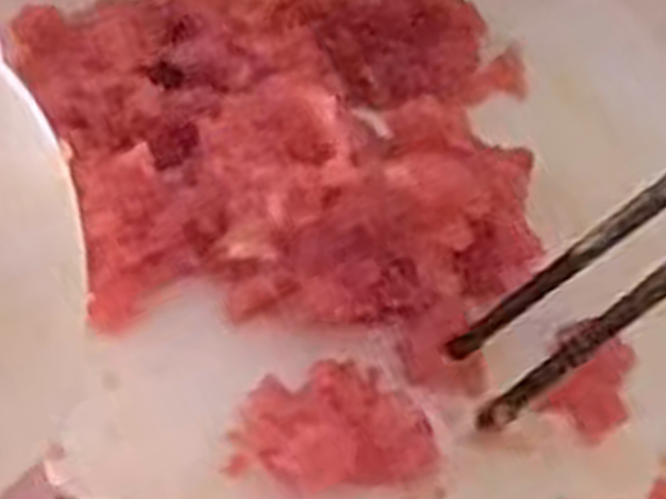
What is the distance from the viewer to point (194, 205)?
0.300 m

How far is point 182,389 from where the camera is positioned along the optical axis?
0.287 meters

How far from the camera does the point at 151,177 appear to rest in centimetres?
29.9

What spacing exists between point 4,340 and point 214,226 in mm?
139

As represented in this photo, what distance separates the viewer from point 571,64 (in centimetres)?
34.6

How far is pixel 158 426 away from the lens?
28.1cm

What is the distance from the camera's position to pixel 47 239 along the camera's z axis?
0.563 ft

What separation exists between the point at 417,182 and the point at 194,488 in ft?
0.237

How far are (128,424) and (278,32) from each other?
0.095 meters

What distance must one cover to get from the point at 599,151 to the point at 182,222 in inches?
4.05

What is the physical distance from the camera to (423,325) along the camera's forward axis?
29.5 cm

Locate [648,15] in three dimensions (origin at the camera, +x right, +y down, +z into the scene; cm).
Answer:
(7.0, -5.2, 33.3)

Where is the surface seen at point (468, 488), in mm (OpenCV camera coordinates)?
(25, 45, 280)

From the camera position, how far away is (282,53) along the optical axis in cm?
32.0

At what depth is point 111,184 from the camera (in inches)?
11.70

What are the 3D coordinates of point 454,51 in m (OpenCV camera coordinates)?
(0.029, -0.047, 0.353)

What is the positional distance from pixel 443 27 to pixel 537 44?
0.88 inches
